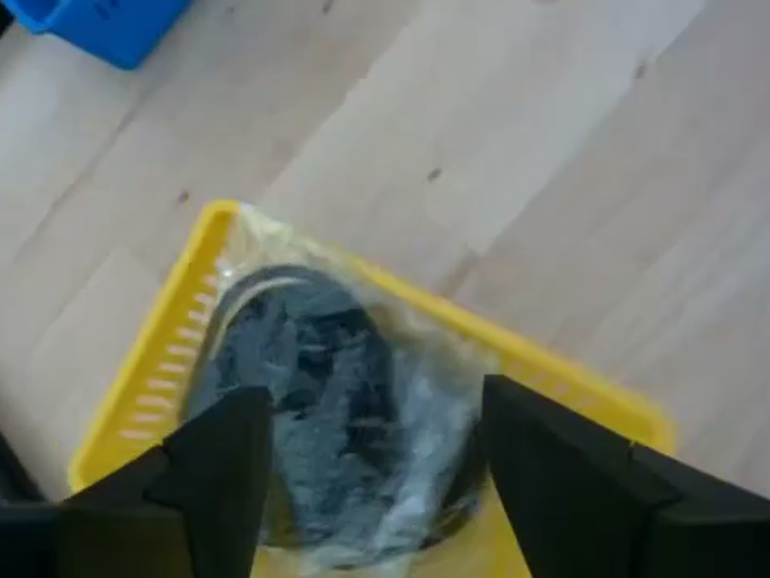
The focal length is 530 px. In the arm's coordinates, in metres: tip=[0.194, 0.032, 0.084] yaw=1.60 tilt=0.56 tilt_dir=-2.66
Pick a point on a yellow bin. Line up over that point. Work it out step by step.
Yellow bin: at (135, 421)
Spot straight below the gripper: (408, 390)
Error right in the image ≈ -0.097 m
Error up in the image ≈ -0.011 m
Image right, in the arm's axes = (cos(yaw), sin(yaw)) = (cos(1.60), sin(1.60)) = (-0.029, 1.000)
Image up, in the arm's axes = (-sin(yaw), cos(yaw)) = (-1.000, -0.029)
Move = error right × image right + error up × image up = -0.097 × (-0.029, 1.000) + (-0.011) × (-1.000, -0.029) = (0.014, -0.097) m
Goal = tip + move = (0.194, 0.032) + (0.014, -0.097) = (0.208, -0.065) m
Length of the move = √(0.014² + (-0.097)²) = 0.098 m
Lined up before the move (within 0.02 m)? 0.098 ≥ 0.02, so no
